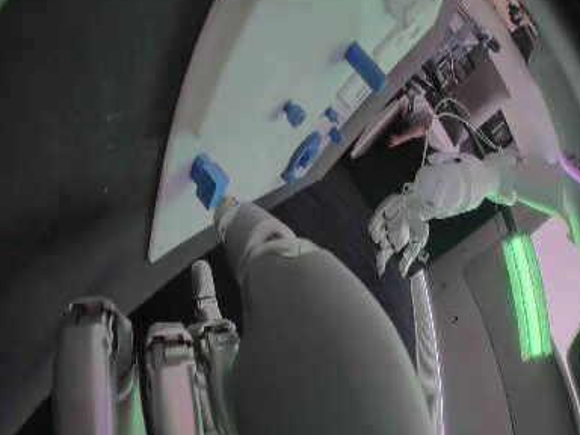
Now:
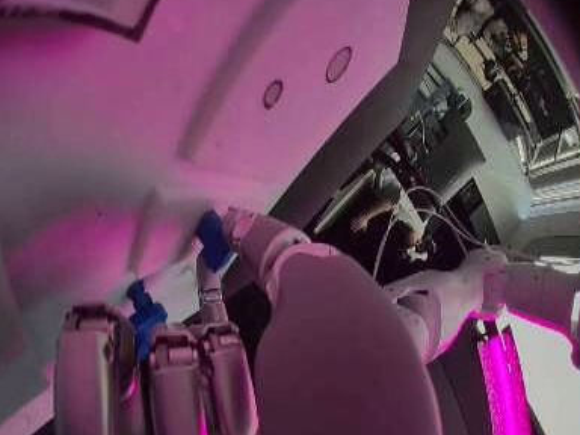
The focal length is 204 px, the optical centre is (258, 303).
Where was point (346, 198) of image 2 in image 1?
[381, 122]
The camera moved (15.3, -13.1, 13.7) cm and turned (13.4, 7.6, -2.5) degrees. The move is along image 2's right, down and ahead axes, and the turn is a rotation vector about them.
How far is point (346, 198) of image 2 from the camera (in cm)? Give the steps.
Same point in image 1: (381, 122)
Lens distortion: too large to triangulate
Depth by eye ≈ 131.9 cm
